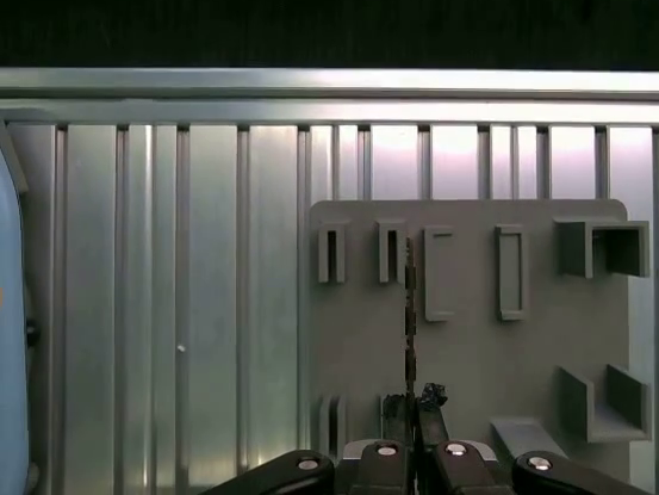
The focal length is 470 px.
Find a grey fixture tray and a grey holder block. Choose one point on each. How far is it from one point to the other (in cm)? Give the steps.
Grey fixture tray: at (522, 282), depth: about 29.3 cm
Grey holder block: at (617, 416), depth: about 28.7 cm
Offset in the image plane: about 10.0 cm
Depth offset = 29.3 - 28.7 = 0.6 cm
Total distance = sqrt(offset in the image plane^2 + depth offset^2) = sqrt(10.0^2 + 0.6^2) = 10.0 cm
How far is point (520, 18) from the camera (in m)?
1.14
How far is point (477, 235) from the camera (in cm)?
30.5
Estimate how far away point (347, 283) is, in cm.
30.3
